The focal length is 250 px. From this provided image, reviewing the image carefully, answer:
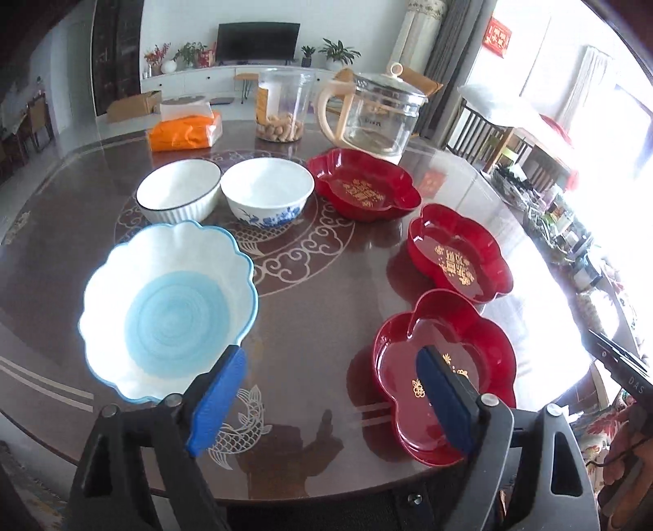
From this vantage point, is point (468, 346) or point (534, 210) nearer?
point (468, 346)

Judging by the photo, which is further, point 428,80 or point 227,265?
point 428,80

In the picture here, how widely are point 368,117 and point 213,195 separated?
337 millimetres

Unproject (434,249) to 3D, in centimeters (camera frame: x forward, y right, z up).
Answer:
(34.3, 15.2, 4.6)

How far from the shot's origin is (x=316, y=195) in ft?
1.207

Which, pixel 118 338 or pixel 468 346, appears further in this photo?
pixel 468 346

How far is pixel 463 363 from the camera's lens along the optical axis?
0.801 ft

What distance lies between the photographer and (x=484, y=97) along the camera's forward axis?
117.8 cm

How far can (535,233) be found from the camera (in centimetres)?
57.6

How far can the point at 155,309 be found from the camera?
0.671 feet

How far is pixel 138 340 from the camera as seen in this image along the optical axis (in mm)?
182

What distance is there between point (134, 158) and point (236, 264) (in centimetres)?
43.1

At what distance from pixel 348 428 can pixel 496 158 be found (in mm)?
2149

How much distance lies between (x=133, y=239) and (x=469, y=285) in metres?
0.418

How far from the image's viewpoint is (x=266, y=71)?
0.352m

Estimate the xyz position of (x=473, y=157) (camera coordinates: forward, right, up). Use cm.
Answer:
(183.6, 131.9, 114.0)

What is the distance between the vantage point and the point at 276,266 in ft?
0.910

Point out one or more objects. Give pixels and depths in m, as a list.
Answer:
- ribbed white bowl (177, 190): 0.279 m
- dark wooden table (317, 286): 0.272 m
- scalloped blue-and-white bowl (167, 311): 0.207 m
